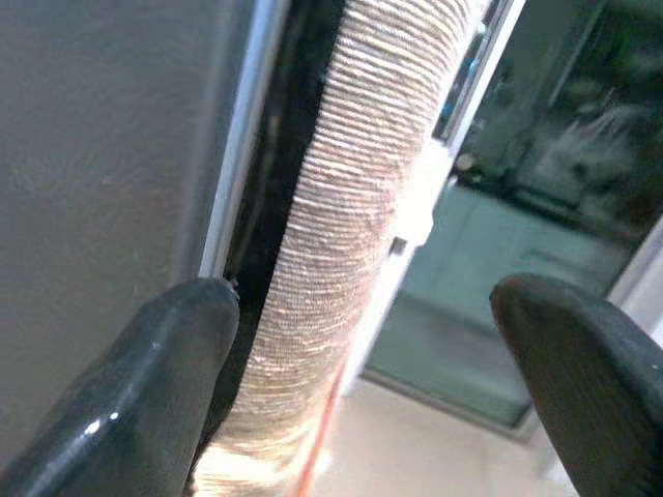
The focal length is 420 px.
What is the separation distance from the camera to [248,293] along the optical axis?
0.346ft

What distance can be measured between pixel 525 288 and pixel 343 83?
0.059 meters

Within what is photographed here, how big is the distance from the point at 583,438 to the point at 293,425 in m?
0.091

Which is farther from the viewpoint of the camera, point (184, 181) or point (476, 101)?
point (476, 101)

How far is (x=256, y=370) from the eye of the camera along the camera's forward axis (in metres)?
0.115

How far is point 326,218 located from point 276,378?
1.99 inches

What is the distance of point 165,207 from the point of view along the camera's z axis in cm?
11.2

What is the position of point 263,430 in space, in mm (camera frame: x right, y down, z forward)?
(-22, 56, 131)

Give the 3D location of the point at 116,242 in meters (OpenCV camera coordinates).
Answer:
(-0.061, -0.002, 0.118)

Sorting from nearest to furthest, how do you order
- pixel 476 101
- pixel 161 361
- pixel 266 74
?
1. pixel 161 361
2. pixel 266 74
3. pixel 476 101

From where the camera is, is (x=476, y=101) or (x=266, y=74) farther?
(x=476, y=101)

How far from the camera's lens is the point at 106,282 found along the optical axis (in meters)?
0.124

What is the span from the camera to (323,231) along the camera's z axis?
10.3cm

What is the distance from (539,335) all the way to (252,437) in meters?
0.092

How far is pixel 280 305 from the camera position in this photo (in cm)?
10.8

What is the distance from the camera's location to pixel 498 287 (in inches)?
3.93

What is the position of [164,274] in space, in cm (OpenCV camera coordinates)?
(-4.8, 0.7, 11.9)

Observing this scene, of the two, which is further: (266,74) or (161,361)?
(266,74)

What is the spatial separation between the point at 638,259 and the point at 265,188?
46.81 inches

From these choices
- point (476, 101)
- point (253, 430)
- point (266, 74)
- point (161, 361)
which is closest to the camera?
point (161, 361)

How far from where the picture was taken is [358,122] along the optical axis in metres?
0.097

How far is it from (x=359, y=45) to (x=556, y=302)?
0.217 ft

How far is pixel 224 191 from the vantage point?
104 millimetres
